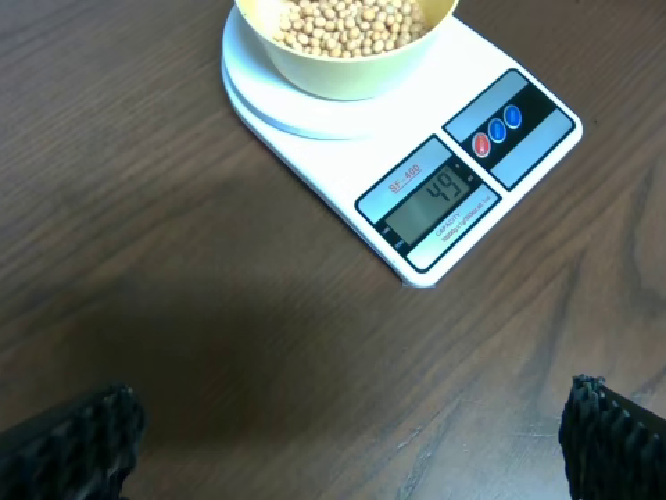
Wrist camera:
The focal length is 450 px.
In camera coordinates, the display at 440,195 has a depth of 25.4 cm.
The lateral shift required before the jaws line up with the display at 440,195 is 4.8 cm right.
